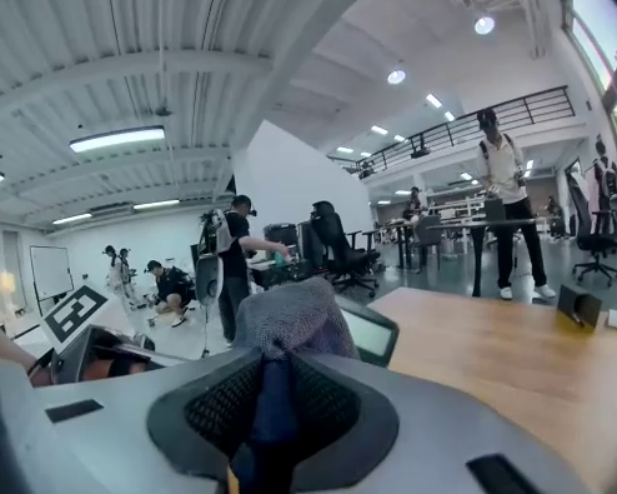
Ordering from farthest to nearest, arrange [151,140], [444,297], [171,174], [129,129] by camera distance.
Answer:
[171,174] → [151,140] → [129,129] → [444,297]

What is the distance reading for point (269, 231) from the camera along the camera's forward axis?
3215 millimetres

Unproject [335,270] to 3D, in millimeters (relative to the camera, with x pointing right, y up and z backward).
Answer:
(318, -276, -2215)

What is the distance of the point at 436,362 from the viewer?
0.381 meters

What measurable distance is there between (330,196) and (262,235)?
2.028 metres

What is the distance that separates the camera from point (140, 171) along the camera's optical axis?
283.3 cm

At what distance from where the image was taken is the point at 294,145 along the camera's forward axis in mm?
3965

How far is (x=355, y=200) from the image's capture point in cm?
507.0

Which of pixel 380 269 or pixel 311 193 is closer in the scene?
pixel 380 269

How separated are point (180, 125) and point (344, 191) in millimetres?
3845

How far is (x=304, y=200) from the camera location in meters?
3.871

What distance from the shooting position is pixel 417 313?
651 mm

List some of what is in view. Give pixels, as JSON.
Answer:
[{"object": "dark cloth", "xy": [290, 315]}]

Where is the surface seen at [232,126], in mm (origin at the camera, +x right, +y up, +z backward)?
(-1121, 1910, -2553)

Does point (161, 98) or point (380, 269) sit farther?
point (380, 269)

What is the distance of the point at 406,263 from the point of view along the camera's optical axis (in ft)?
10.550

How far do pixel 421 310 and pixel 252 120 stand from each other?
106.00 inches

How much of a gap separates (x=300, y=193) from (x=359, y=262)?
7.312 ft
